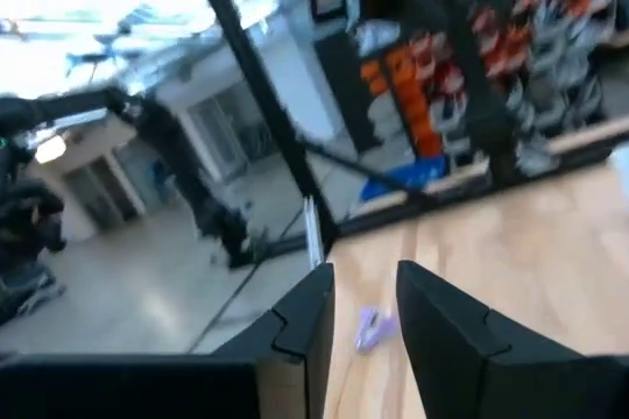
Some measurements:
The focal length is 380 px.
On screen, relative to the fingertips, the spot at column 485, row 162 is higher.
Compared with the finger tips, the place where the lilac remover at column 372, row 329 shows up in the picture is lower.
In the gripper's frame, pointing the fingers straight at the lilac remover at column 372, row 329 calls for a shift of 0.043 meters to the right and 0.241 meters down.
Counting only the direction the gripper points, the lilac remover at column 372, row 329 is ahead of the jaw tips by 0.282 meters.
